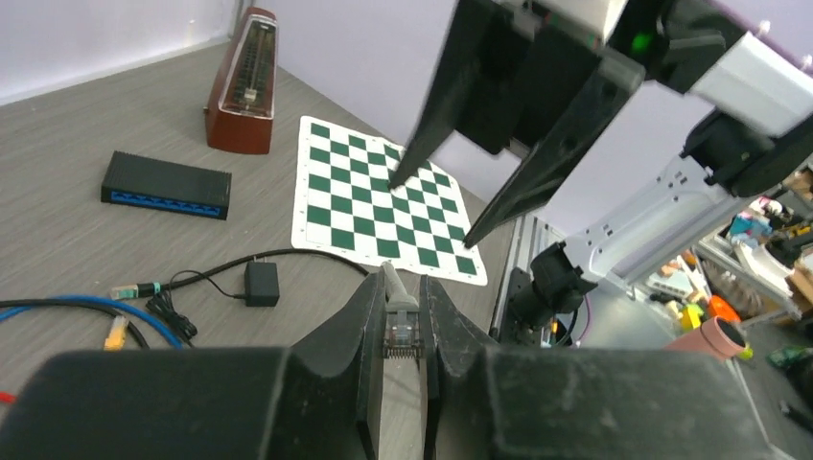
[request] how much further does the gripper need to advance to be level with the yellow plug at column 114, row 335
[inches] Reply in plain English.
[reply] Along the gripper's pointing direction, the yellow plug at column 114, row 335 lies ahead of the fingertips by 3.7 inches.
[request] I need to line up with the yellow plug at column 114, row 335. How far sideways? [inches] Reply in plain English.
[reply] With respect to the gripper tips, the lateral displacement of the yellow plug at column 114, row 335 is 10.9 inches left.
